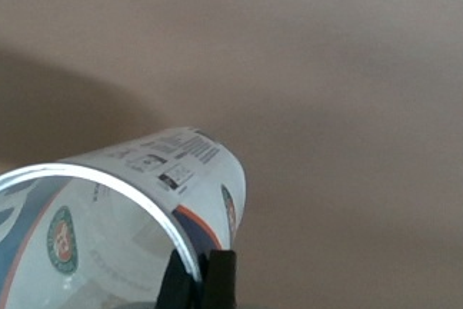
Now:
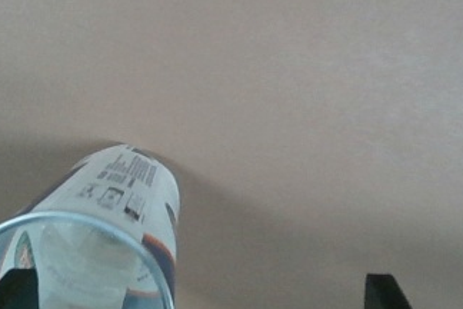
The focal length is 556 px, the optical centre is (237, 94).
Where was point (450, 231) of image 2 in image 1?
[448, 218]
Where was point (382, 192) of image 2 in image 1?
[404, 198]
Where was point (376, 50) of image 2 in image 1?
[412, 92]
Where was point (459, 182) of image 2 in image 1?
[458, 184]
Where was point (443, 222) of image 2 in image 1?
[444, 213]
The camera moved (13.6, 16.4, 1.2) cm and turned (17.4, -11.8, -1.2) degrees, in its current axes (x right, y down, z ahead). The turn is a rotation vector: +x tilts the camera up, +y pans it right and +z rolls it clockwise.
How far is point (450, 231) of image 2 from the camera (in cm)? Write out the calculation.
Same point in image 1: (448, 218)
Lens distortion: small
With the camera's turn undone = (448, 218) rotated by (-17.4, 11.8, 1.2) degrees = (630, 451)
Shift in y = 451 - 231 = 220 px
Pixels from centre = 451 - 94 = 357 px
Depth = (focal length · move down - pixels from centre · move ahead) / shift = (556 · 16.4 - 357 · 1.2) / 220 = (9118.4 - 428.4) / 220 = 8690 / 220 = 39.5 cm
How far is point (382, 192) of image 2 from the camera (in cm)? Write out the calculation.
Same point in image 1: (404, 198)
Lens distortion: small
With the camera's turn undone = (404, 198) rotated by (-17.4, 11.8, 1.2) degrees = (565, 417)
Shift in y = 417 - 192 = 225 px
Pixels from centre = 417 - 94 = 323 px
Depth = (focal length · move down - pixels from centre · move ahead) / shift = (556 · 16.4 - 323 · 1.2) / 225 = (9118.4 - 387.6) / 225 = 8730.8 / 225 = 38.8 cm
